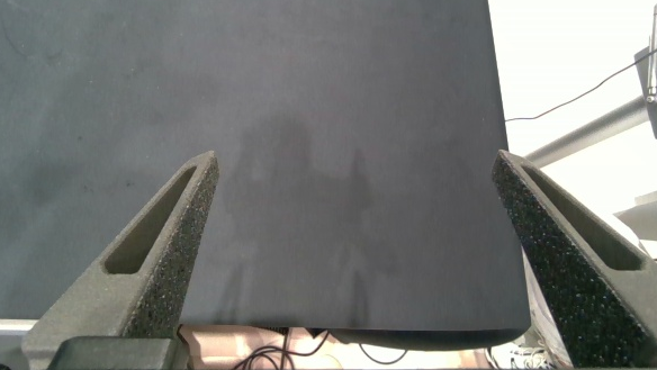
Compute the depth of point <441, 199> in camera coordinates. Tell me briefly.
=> The image puts point <441, 199> at a depth of 35.9 cm.
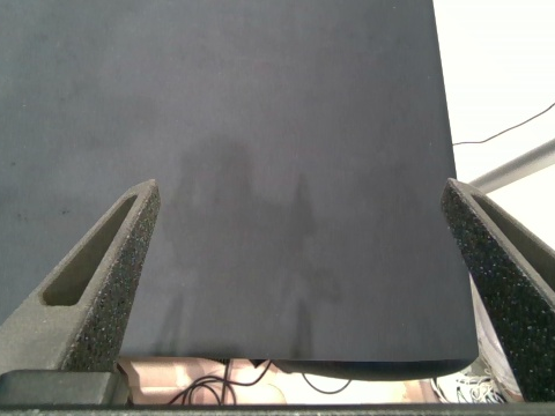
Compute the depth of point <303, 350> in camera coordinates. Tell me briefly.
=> The image puts point <303, 350> at a depth of 30.9 cm.
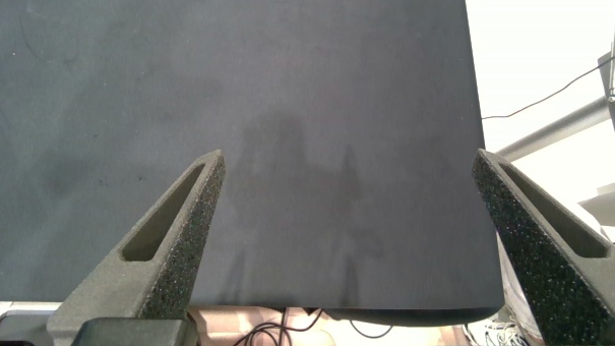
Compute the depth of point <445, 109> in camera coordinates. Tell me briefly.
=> The image puts point <445, 109> at a depth of 38.7 cm.
